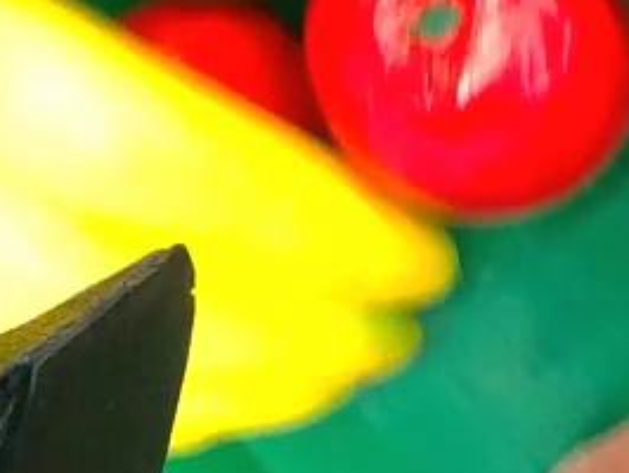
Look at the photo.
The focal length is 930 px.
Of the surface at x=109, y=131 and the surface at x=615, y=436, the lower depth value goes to the surface at x=109, y=131.
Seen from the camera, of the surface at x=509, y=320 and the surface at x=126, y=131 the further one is the surface at x=509, y=320.
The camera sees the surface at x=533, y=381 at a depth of 28 centimetres.
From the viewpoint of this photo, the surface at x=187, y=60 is 23 centimetres away.
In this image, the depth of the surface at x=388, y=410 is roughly 31 centimetres.
